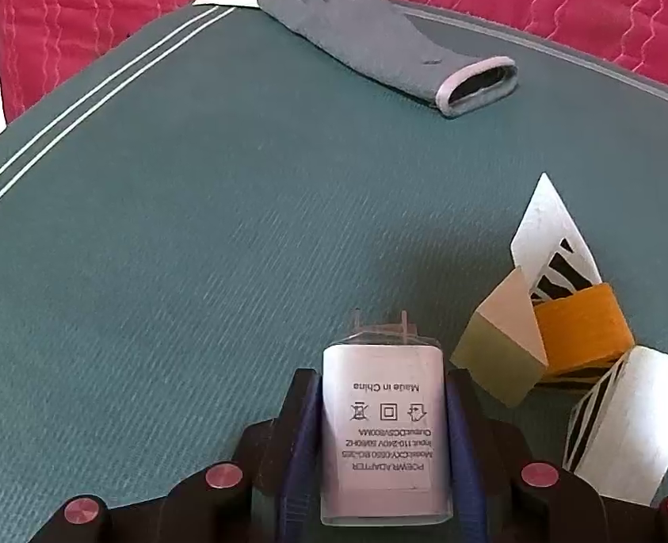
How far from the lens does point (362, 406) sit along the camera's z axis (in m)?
0.11

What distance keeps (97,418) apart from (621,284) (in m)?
0.21

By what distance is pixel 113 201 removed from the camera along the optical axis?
7.67 inches

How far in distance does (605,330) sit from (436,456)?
3.03 inches

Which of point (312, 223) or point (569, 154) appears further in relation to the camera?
point (569, 154)

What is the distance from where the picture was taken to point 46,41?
21.15 inches

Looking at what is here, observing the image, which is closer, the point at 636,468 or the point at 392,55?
the point at 636,468

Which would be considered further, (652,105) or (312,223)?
(652,105)

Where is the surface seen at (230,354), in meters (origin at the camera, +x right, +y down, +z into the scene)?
(-0.033, 0.027, 0.154)

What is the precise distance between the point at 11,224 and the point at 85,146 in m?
0.06

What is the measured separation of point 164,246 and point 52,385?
2.72 inches

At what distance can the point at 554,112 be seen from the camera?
0.29 metres

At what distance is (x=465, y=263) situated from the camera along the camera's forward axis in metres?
0.19

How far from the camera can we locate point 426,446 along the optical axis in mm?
105

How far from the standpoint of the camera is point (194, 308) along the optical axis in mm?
164

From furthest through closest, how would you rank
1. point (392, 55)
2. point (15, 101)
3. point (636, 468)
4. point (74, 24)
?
point (15, 101) → point (74, 24) → point (392, 55) → point (636, 468)

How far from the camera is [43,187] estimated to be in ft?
0.65

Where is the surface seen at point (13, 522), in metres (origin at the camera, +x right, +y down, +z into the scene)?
(-0.095, 0.073, 0.106)

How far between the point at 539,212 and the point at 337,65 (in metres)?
0.18

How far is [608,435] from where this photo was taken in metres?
0.12

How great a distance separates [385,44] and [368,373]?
245 mm

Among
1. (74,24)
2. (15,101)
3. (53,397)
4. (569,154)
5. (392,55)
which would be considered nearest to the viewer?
(53,397)

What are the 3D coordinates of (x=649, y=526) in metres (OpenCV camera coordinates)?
(0.053, 0.046, 0.063)
